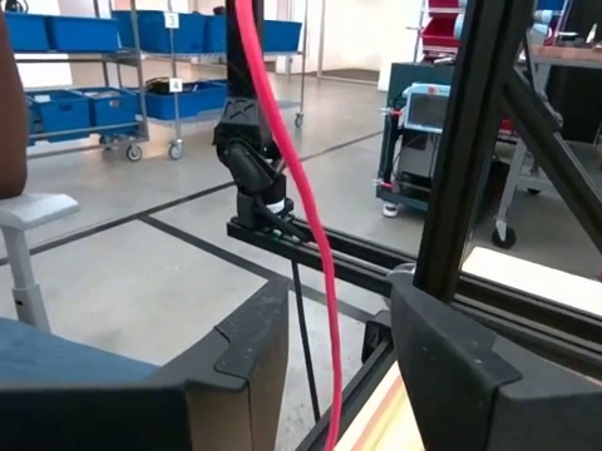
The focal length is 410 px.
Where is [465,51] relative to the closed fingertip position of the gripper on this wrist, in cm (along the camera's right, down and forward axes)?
(11.5, -15.2, 20.0)

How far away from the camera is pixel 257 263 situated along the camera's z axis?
6.244ft

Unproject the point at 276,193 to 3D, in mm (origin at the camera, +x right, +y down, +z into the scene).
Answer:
(-31, -41, 518)

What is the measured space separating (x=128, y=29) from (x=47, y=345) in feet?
10.08

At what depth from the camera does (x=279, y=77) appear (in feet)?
18.83

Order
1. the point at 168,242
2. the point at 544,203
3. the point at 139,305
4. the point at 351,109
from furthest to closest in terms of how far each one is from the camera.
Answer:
the point at 351,109 > the point at 544,203 > the point at 168,242 > the point at 139,305

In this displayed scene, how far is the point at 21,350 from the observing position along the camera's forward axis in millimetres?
497

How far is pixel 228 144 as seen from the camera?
46.4 centimetres

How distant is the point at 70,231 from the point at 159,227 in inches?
17.78

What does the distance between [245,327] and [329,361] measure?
1.37 m

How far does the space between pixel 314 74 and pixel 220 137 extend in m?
5.94

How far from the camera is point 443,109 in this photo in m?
2.01

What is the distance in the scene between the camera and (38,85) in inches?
130.10

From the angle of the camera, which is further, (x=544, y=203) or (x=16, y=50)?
(x=544, y=203)

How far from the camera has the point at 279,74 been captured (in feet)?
18.82

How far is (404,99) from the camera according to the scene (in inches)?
85.53

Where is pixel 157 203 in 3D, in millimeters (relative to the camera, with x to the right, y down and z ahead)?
(-882, -135, 2501)

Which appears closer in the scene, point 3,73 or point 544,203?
point 3,73

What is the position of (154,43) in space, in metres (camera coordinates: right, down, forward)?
(-1.075, -1.344, 2.987)

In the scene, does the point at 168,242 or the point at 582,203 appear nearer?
the point at 582,203

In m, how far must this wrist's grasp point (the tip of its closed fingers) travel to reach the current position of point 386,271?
0.34

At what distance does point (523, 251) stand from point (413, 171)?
731 millimetres

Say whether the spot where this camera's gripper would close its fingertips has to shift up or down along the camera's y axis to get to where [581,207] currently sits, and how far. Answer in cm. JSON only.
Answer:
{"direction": "up", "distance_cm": 3.3}

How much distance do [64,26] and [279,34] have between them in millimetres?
2044

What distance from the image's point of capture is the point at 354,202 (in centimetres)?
261.0

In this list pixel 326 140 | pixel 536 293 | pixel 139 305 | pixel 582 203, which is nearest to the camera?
pixel 582 203

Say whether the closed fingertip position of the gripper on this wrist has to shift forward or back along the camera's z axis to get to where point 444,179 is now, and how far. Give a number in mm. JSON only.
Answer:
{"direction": "forward", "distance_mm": 243}
